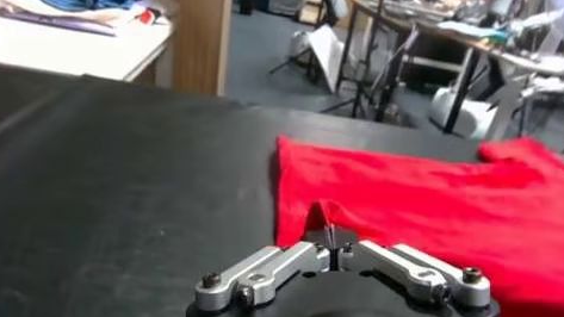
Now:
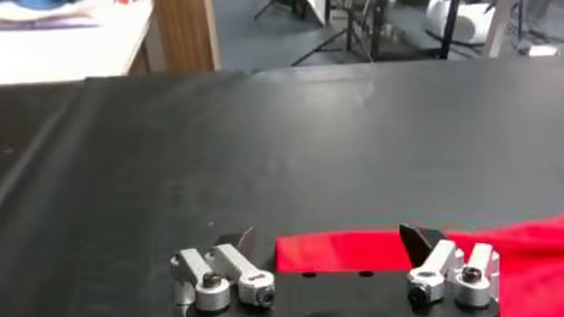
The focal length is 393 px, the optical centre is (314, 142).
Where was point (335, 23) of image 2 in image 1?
[344, 93]
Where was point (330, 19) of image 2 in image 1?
[340, 89]
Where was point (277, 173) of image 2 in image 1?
[247, 200]
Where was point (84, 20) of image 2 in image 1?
[100, 27]
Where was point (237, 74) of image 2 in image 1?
[233, 103]
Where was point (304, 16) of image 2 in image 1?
[316, 80]
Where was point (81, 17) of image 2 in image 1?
[99, 24]
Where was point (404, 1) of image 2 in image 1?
[413, 87]
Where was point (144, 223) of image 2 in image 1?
[92, 218]
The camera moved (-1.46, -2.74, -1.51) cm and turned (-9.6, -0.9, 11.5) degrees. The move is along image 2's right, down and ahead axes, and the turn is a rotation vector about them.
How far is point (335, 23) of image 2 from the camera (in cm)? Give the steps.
Same point in image 1: (344, 93)
Lens distortion: small
With the camera's turn undone = (344, 93) rotated by (9.6, 0.9, -11.5) degrees = (334, 18)
Parallax in y = 18 - 23 = -5 px, too small to triangulate
Estimated depth ≈ 319.7 cm
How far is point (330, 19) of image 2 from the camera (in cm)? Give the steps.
Same point in image 1: (340, 89)
Lens distortion: small
With the camera's turn undone = (340, 89) rotated by (9.6, 0.9, -11.5) degrees = (329, 15)
Parallax in y = 15 - 19 = -4 px, too small to triangulate
Estimated depth ≈ 324.8 cm
